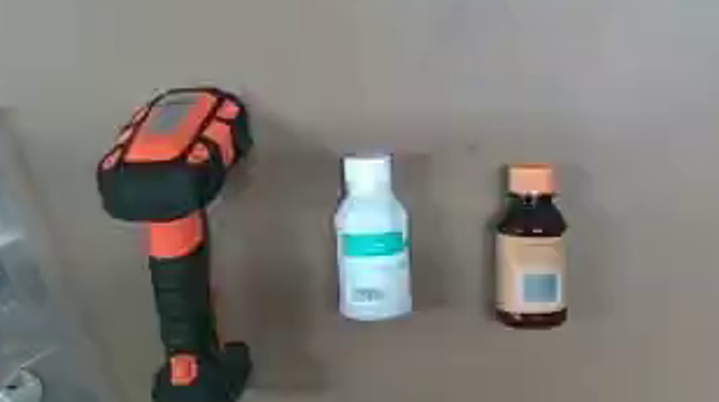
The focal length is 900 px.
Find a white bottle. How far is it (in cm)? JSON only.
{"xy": [371, 217], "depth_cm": 54.6}
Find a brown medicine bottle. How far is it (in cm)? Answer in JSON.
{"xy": [529, 226], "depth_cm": 54.7}
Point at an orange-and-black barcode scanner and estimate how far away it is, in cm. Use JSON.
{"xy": [173, 156], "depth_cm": 49.7}
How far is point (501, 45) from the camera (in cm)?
56.7
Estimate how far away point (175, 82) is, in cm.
57.6
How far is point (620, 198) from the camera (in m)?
0.581
